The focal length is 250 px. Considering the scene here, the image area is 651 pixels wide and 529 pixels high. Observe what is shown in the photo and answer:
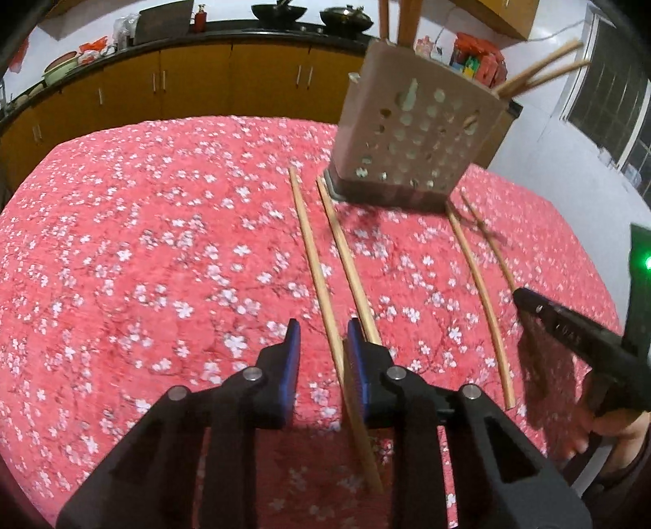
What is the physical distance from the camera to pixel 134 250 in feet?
0.46

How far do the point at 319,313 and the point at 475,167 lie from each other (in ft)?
1.45

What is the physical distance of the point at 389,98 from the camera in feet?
0.47

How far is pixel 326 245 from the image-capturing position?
18.1 centimetres

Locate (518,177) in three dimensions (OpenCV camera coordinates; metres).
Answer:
(1.400, -0.637, 1.318)

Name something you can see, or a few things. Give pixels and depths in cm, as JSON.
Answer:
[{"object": "floral tablecloth", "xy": [142, 252], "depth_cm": 14.2}]

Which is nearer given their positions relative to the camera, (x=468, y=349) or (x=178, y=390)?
(x=178, y=390)

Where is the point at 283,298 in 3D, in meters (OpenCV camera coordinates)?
(-0.024, 0.020, 0.148)

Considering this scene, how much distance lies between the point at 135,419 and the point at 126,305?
0.07 m

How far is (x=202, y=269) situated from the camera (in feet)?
0.48

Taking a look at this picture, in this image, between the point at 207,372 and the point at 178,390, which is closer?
the point at 178,390

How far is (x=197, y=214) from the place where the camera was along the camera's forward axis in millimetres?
174

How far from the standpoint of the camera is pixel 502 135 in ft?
4.39

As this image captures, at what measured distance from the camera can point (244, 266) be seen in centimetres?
15.5

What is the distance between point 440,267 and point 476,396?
0.15 metres

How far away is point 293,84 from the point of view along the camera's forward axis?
1003 mm

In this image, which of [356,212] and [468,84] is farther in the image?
[356,212]

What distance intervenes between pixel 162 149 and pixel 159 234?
14.4cm
